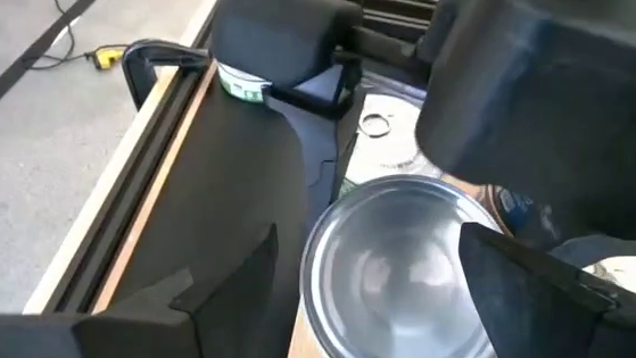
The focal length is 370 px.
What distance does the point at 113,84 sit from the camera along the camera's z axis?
150.9cm

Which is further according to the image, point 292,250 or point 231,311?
point 292,250

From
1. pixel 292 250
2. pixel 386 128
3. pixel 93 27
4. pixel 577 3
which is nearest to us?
pixel 577 3

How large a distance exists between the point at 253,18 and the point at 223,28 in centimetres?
1.1

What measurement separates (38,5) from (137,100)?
1881 millimetres

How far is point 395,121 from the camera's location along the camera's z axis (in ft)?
0.783

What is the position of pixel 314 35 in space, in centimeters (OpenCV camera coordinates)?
(-0.1, -4.0, 10.3)

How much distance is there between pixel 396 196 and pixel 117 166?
26.1 centimetres

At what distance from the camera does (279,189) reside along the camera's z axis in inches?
12.71

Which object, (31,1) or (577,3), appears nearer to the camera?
(577,3)

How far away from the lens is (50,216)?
3.876 ft

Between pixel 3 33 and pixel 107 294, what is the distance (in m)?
1.932

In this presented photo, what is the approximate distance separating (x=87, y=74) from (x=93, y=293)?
5.171 ft

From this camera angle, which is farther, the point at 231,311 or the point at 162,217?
the point at 162,217

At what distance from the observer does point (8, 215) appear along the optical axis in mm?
1174

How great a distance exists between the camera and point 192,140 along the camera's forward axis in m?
0.343

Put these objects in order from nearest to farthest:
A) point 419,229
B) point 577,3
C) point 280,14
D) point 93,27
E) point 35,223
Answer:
point 577,3
point 280,14
point 419,229
point 35,223
point 93,27

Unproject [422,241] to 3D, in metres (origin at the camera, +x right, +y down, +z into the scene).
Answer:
(0.040, 0.024, 0.140)

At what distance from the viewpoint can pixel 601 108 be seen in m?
0.054

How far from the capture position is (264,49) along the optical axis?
109 mm

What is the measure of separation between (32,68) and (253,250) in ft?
6.168

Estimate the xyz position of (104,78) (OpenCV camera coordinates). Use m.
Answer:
(-0.866, -0.406, 1.521)

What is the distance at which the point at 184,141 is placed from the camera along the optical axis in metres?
0.342
